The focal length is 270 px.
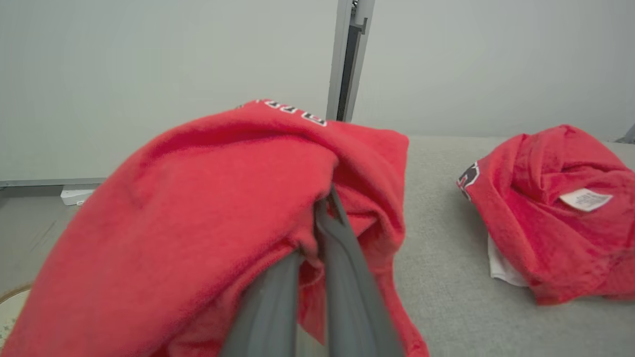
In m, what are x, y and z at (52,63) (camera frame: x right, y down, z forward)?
(-0.559, -0.242, 0.512)

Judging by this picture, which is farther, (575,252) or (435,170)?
(435,170)

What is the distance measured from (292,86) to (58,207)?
747mm

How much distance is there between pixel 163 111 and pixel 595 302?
0.783 m

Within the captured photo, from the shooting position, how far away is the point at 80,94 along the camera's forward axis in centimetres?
56.1

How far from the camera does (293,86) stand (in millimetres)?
629

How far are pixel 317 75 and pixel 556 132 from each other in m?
0.477

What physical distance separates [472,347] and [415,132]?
2.154ft

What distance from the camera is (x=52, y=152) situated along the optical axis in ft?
2.090

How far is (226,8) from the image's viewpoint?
1.654 feet

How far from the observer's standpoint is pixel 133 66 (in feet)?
1.784

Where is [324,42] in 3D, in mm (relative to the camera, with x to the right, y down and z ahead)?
(15, -304, 577)

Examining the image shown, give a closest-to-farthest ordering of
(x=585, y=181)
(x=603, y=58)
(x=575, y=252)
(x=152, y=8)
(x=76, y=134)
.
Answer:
1. (x=575, y=252)
2. (x=585, y=181)
3. (x=152, y=8)
4. (x=76, y=134)
5. (x=603, y=58)

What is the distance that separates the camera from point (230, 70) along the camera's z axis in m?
0.583

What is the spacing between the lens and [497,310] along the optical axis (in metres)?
0.219

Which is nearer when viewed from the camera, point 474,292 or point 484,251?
point 474,292

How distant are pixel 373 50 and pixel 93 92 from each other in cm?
64.6

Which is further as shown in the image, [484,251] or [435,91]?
[435,91]

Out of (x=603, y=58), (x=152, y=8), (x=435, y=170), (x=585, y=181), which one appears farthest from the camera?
(x=603, y=58)

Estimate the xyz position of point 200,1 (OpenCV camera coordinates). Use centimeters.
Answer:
(-22.9, -34.5, 49.0)

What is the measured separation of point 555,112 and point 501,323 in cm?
89.8

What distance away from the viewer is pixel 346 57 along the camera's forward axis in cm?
61.0

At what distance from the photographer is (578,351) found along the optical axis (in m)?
0.195
